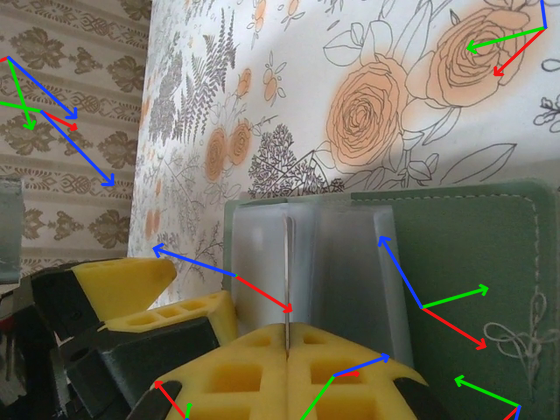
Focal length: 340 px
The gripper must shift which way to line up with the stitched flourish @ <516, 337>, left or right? right
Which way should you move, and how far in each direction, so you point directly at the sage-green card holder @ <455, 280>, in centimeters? 4.3 centimetres right, then 1.8 centimetres up
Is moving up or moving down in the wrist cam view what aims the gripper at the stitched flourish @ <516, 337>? up
